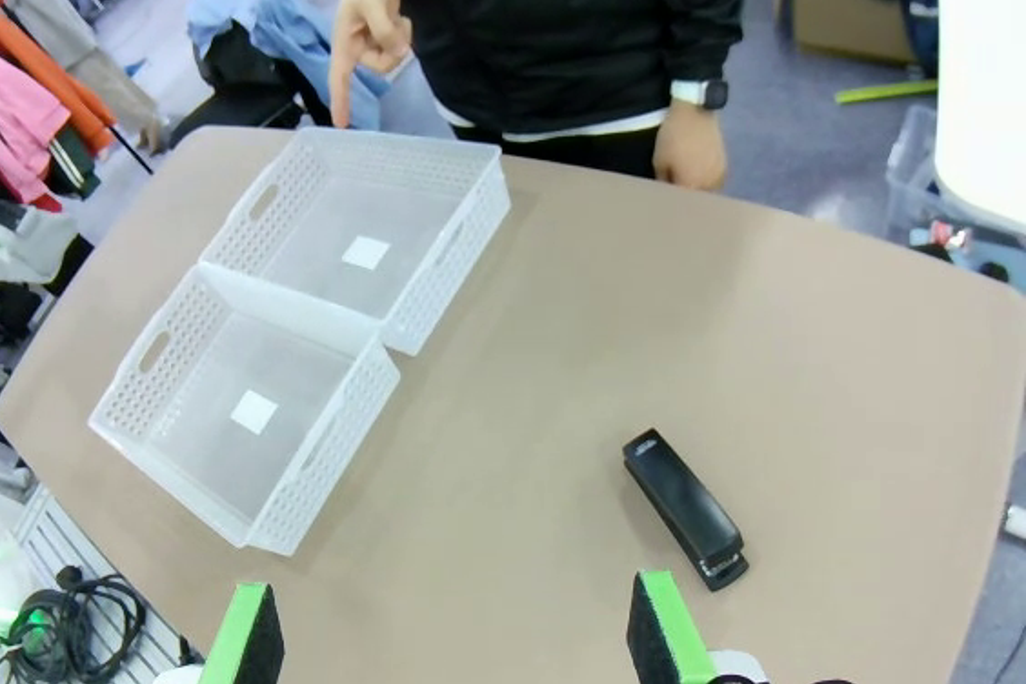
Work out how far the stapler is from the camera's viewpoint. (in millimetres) roughly 403 millimeters
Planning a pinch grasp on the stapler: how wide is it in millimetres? roughly 34 millimeters
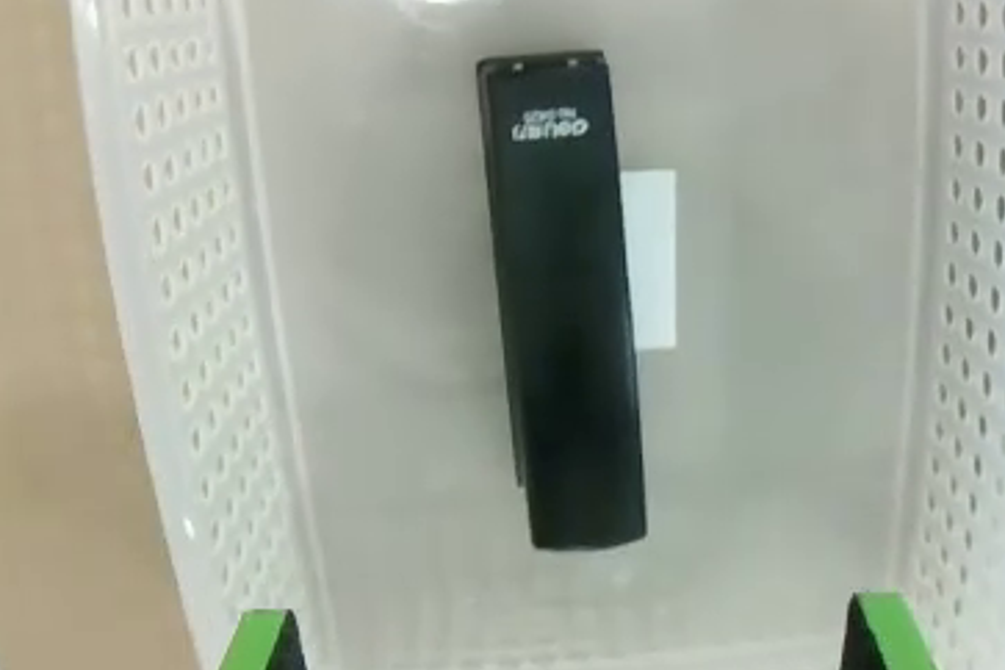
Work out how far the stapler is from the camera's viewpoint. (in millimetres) roughly 224 millimeters
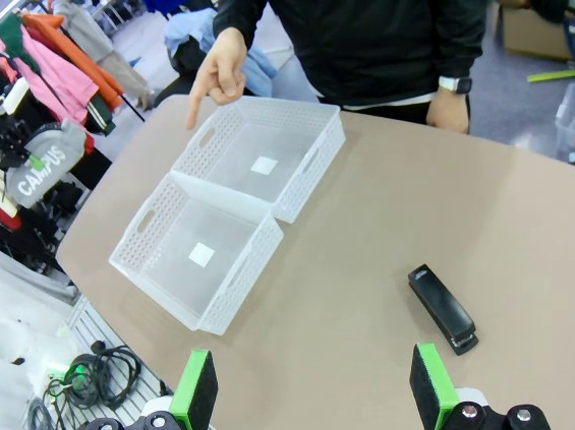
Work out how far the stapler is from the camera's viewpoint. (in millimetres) roughly 402 millimeters
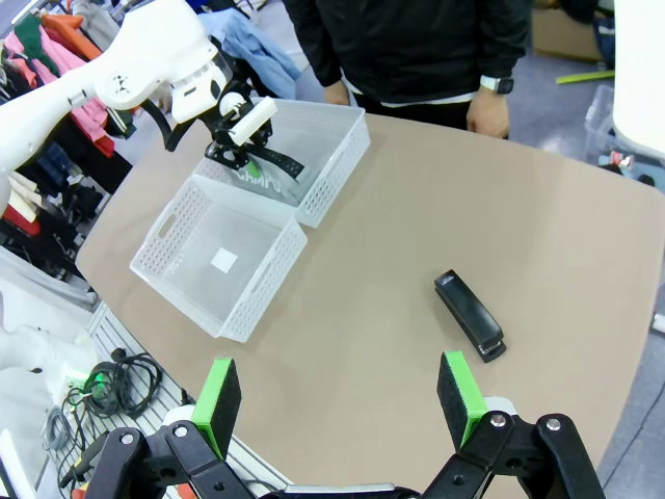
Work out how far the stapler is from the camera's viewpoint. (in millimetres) roughly 406 millimeters
